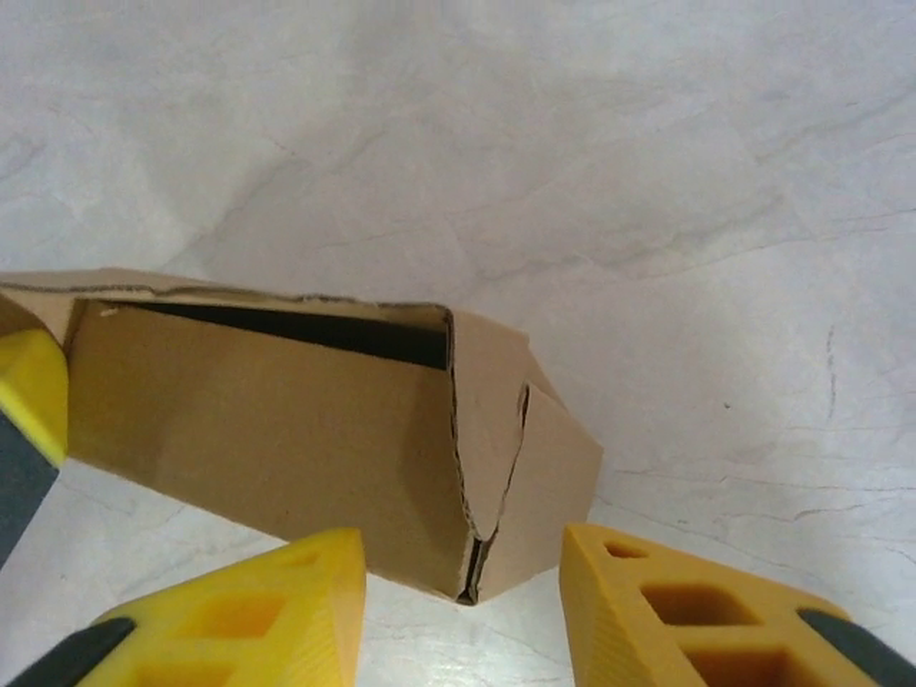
### What is the lateral distance, with direction, from the gripper tips to the paper box seen at 286,430 in centimetres?
left 4.4

### would 2.4 cm of forward travel leave the gripper short of the paper box seen at 286,430
Yes or no?
Yes

